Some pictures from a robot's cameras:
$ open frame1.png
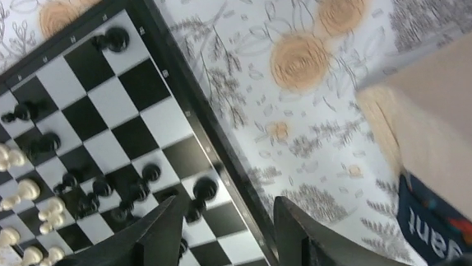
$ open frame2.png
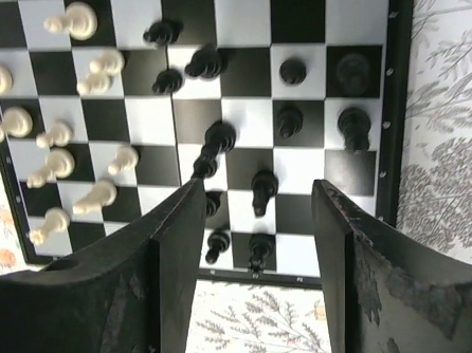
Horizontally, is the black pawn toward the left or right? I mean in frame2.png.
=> right
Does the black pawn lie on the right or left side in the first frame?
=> left
